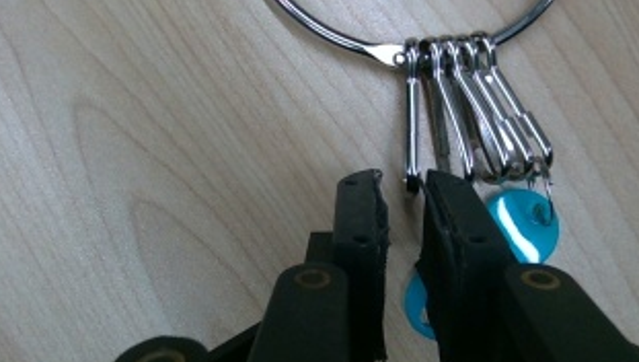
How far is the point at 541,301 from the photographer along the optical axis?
6.1 centimetres

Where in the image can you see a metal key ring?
(340,29)

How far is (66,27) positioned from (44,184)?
0.130 ft

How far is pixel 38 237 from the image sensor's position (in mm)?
121

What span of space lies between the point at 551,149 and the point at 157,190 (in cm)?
9.9

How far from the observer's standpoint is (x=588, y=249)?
11.3 centimetres

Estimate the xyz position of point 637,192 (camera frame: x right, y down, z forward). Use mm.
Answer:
(86, 3, 112)

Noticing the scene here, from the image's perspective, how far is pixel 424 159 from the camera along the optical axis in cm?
11.4

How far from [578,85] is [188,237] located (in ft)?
0.359

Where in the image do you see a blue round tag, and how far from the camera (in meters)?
(524, 223), 0.110 meters

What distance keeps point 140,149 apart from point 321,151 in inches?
1.81

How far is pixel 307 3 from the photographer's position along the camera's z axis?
114mm

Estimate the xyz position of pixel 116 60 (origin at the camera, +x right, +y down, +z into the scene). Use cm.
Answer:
(-5.1, -3.0, 11.7)

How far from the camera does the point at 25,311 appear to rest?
0.122 m

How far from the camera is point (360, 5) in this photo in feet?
0.371

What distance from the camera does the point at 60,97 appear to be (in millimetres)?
118
